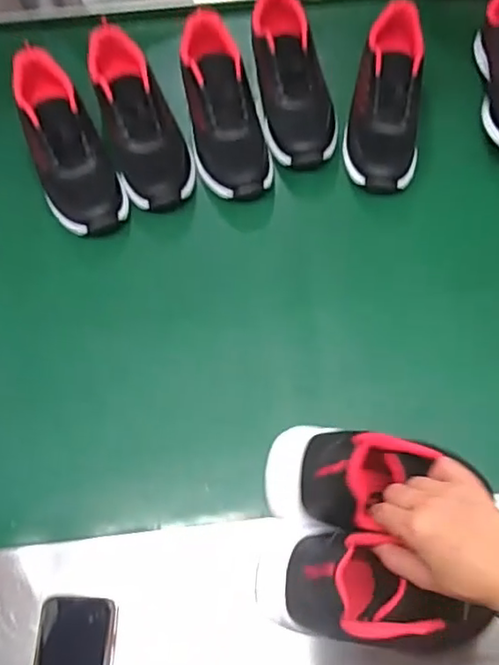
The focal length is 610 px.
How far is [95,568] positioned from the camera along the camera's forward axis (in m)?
0.670

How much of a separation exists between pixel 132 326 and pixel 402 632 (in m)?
0.533

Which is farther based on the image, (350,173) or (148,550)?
(350,173)

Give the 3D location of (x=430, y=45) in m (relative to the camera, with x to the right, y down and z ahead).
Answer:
(0.276, -0.428, 0.965)

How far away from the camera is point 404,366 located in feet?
2.445

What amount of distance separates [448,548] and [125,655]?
15.62 inches

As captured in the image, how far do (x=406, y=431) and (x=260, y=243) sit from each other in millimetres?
322

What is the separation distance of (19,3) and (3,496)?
79.5 centimetres

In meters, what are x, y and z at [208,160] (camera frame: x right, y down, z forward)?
(-0.053, -0.229, 0.879)

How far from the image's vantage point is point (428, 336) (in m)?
0.753

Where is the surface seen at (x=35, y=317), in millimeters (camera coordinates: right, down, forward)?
(-280, -16, 852)

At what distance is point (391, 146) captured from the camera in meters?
0.833

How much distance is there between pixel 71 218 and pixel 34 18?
44.8 centimetres

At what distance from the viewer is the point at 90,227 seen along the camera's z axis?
2.783ft

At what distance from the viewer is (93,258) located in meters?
0.877

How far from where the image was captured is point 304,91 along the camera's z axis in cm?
86.3

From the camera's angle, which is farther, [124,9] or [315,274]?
[124,9]

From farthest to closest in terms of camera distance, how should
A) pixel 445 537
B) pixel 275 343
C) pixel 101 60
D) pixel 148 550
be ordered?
pixel 101 60 → pixel 275 343 → pixel 148 550 → pixel 445 537

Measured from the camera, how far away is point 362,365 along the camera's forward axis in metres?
0.753

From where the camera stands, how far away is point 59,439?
0.769m

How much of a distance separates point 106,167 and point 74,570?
517 millimetres

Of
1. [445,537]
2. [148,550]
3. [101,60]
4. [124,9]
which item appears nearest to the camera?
[445,537]

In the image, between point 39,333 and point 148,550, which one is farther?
point 39,333
